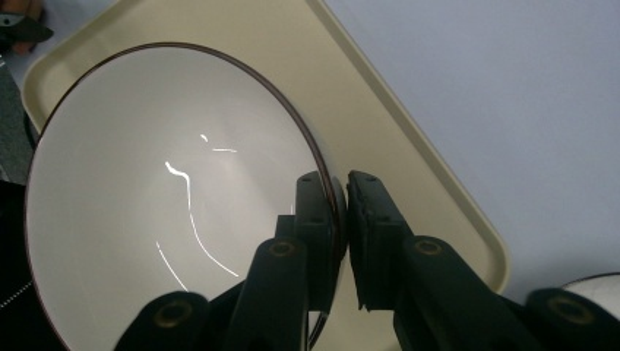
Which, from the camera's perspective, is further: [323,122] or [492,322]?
[323,122]

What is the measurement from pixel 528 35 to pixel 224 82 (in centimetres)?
26.6

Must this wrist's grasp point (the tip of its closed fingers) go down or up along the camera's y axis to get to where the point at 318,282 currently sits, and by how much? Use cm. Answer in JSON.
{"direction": "down", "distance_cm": 1.8}

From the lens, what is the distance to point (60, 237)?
0.133 metres

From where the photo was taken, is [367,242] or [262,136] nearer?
[367,242]

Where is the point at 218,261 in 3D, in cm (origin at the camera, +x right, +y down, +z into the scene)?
(-4.4, 4.2, 15.4)

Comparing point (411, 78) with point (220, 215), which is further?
point (411, 78)

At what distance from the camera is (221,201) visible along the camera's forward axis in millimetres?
148

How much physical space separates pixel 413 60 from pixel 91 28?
0.938 ft

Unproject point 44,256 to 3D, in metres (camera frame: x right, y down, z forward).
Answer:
(-0.109, 0.034, 0.130)

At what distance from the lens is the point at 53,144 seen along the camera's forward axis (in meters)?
0.119

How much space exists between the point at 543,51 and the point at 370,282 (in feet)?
0.894

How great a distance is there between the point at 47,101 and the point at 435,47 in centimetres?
34.7

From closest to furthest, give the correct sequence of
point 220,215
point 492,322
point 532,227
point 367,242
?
point 492,322 < point 367,242 < point 220,215 < point 532,227

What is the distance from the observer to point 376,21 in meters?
0.267

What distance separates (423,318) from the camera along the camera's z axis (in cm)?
5.9

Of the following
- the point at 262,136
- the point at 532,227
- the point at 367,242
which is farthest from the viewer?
the point at 532,227

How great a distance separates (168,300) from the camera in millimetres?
54

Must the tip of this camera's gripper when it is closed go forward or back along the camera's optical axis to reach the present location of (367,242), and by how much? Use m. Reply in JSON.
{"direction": "back", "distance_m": 0.038}

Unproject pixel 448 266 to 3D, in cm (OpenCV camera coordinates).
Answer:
(2.7, 1.8, 6.2)

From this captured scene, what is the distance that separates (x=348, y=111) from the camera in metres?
0.260

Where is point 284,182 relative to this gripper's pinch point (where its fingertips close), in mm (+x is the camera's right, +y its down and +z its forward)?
(-20, -4, 25)

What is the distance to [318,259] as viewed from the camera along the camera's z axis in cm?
7.2

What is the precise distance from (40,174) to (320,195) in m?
0.116

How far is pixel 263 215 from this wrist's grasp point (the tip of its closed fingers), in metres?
0.047

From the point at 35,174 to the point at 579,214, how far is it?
0.332 meters

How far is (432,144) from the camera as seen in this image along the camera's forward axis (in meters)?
0.254
